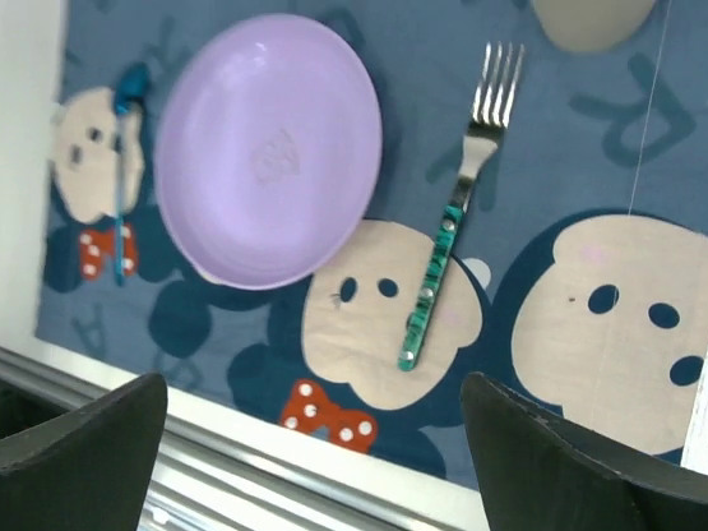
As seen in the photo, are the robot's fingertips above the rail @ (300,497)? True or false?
True.

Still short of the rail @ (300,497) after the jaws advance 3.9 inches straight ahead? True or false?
False.

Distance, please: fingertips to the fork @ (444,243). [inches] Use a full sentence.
Measured at the fingertips, my distance to the fork @ (444,243) is 8.1 inches.

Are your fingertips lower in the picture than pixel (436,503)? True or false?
False.

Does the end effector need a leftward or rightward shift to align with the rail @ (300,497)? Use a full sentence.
From the hand's current position, the rail @ (300,497) is to the left.

